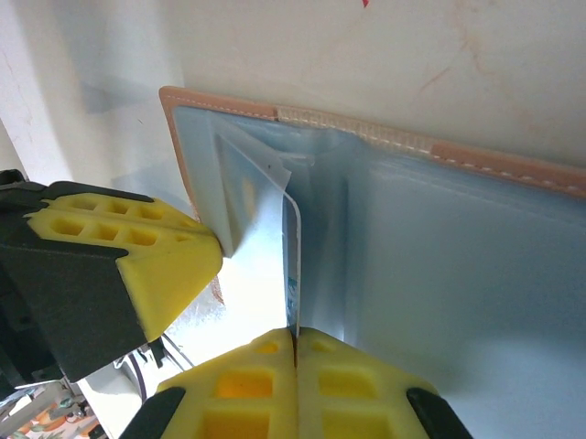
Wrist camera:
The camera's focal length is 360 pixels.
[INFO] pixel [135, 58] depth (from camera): 14.3 cm.
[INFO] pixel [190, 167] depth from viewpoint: 13.7 cm.
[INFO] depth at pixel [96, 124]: 21.0 cm.
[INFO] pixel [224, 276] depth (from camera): 16.2 cm.
